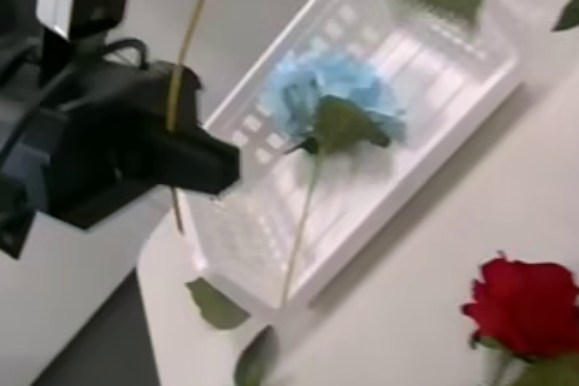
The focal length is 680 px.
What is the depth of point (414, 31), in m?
0.791
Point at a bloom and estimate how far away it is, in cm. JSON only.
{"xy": [295, 93], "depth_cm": 73.4}
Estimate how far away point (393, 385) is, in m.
0.552
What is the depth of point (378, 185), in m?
0.690
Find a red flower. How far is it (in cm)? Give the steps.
Location: (541, 312)
Opposite edges: (525, 357), (537, 263)
Span in pixels = √((537 − 525)² + (357 − 263)²) = 95 px
Actual span ≈ 6.3 cm
Depth = focal length × actual span / span in pixels = 680 × 6.3 / 95 = 45.1 cm
